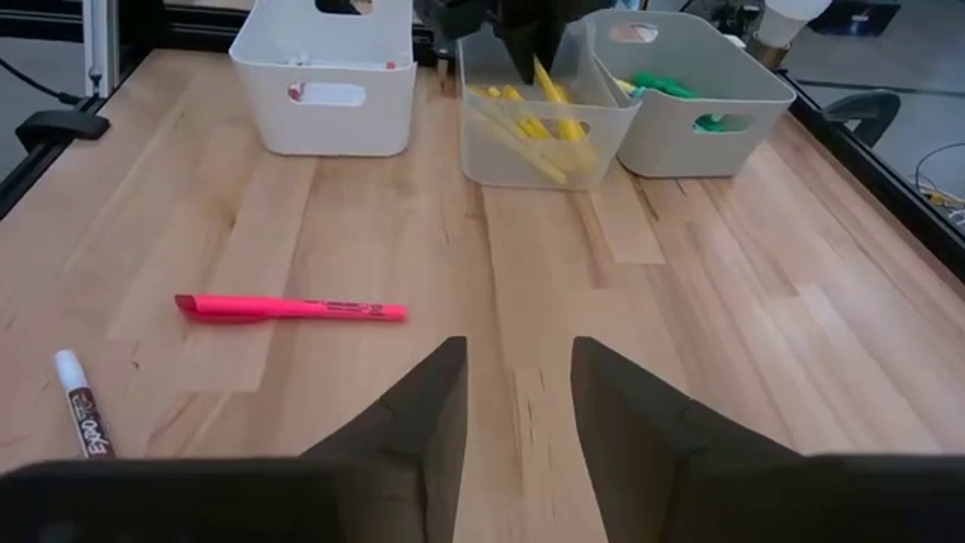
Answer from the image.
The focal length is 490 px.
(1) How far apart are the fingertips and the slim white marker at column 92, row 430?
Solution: ~23.9 cm.
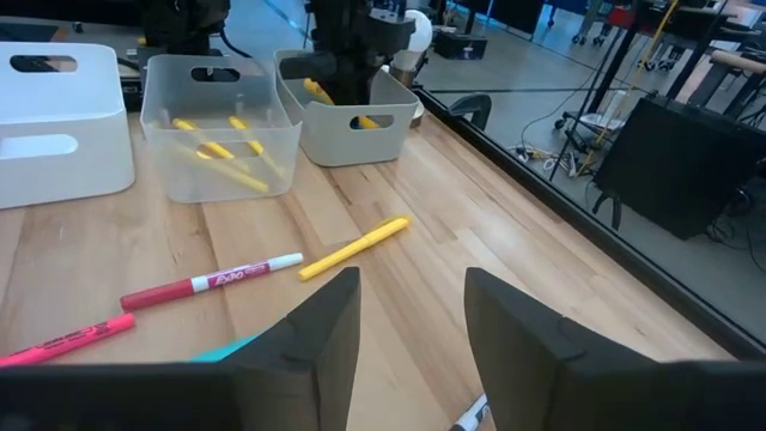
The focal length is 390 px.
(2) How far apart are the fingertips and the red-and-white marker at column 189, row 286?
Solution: ~23.8 cm.
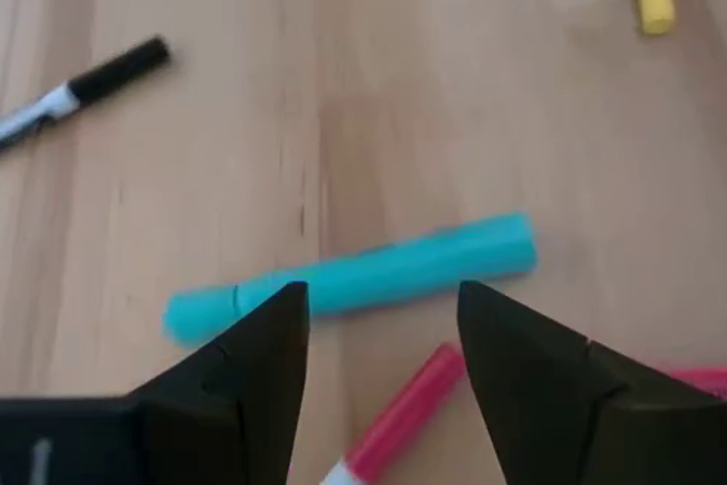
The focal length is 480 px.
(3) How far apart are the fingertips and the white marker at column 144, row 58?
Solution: ~16.5 cm.
